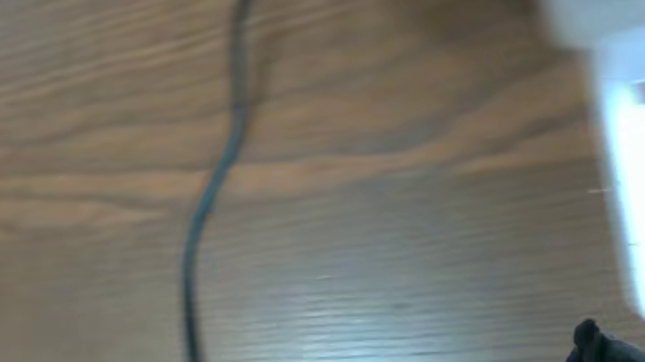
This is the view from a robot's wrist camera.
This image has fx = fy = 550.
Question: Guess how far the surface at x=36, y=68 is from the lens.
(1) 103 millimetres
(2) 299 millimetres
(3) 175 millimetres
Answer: 2

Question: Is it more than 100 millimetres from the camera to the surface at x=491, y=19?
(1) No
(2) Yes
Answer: 2

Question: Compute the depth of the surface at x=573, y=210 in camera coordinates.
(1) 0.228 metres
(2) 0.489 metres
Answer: 1

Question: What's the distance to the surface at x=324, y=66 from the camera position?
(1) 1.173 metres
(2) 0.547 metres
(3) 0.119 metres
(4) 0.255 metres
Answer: 4

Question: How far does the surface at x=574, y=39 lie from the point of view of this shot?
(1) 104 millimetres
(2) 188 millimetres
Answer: 2

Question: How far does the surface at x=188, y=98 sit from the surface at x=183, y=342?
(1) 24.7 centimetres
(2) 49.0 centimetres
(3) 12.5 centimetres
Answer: 3

